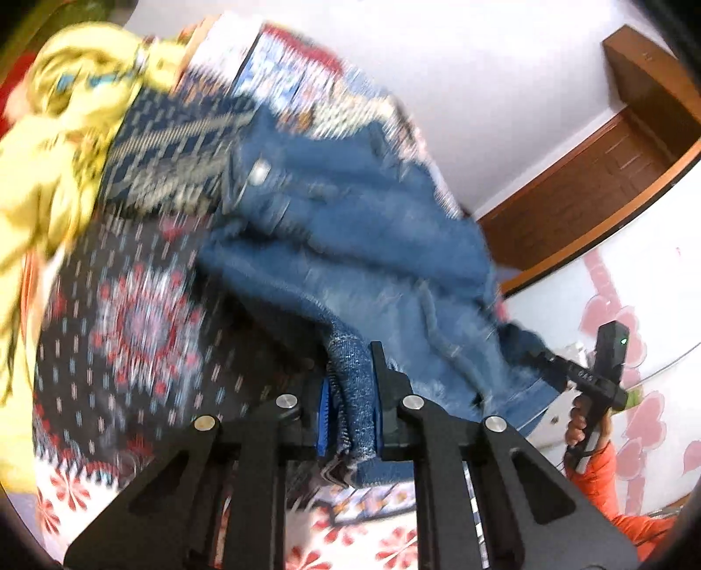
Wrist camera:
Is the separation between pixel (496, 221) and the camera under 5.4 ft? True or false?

False.

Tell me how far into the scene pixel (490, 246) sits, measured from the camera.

About 6.9 ft.

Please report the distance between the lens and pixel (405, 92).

It's roughly 4.1 ft from the lens.

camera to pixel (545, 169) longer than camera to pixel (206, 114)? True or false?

True.

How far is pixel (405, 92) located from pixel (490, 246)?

4.8 ft or so.

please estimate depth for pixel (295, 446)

Depth: 0.2 ft.

